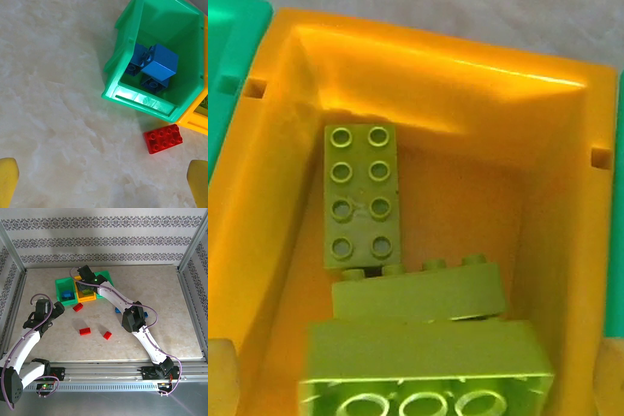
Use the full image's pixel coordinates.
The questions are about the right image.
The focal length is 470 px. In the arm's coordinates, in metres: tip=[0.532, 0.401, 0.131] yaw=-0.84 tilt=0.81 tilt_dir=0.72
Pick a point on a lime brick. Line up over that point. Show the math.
Lime brick: pixel (426, 379)
Going straight down, the gripper lands at: (414, 364)
Offset right in the image: about 0.003 m
Offset up in the image: about -0.004 m
Image right, in the arm's axes = (cos(yaw), sin(yaw)) = (cos(-0.84), sin(-0.84)) = (0.667, -0.745)
Image up, in the arm's axes = (-sin(yaw), cos(yaw)) = (0.745, 0.667)
Move = offset right * image right + offset up * image up = 0.003 * (0.667, -0.745) + (-0.004) * (0.745, 0.667) = (-0.001, -0.005) m
Goal = tip + move = (0.532, 0.401) + (-0.001, -0.005) = (0.531, 0.396) m
Length of the move = sqrt((-0.001)^2 + (-0.005)^2) = 0.005 m
Lined up before the move (within 0.02 m)? 0.005 < 0.02, so yes
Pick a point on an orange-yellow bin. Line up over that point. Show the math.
Orange-yellow bin: pixel (426, 54)
Going straight down, the gripper lands at: (414, 364)
Offset right in the image: about 0.003 m
Offset up in the image: about 0.096 m
Image right, in the arm's axes = (cos(yaw), sin(yaw)) = (cos(-0.84), sin(-0.84)) = (0.667, -0.745)
Image up, in the arm's axes = (-sin(yaw), cos(yaw)) = (0.745, 0.667)
Move = offset right * image right + offset up * image up = 0.003 * (0.667, -0.745) + 0.096 * (0.745, 0.667) = (0.074, 0.062) m
Goal = tip + move = (0.532, 0.401) + (0.074, 0.062) = (0.606, 0.463) m
Length of the move = sqrt(0.074^2 + 0.062^2) = 0.097 m
Lined up before the move (within 0.02 m)? 0.097 >= 0.02, so no
